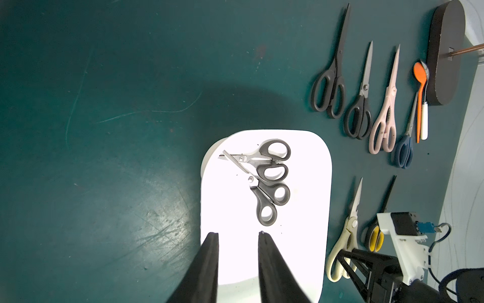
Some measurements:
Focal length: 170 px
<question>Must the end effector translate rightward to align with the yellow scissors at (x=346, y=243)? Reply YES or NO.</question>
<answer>YES</answer>
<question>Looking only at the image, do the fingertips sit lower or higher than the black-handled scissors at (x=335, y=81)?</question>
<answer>Lower</answer>
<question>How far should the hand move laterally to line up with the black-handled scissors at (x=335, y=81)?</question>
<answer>Right: 15.6 cm</answer>
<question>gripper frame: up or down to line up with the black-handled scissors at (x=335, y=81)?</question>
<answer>Up</answer>
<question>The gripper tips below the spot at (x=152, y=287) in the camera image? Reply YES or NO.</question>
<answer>NO</answer>
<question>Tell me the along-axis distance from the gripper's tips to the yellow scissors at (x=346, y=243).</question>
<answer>15.6 cm</answer>
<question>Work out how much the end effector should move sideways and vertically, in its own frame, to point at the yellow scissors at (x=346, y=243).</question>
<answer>Right: 21.2 cm / down: 22.2 cm</answer>
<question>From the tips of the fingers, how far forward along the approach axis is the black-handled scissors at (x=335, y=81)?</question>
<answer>22.9 cm</answer>
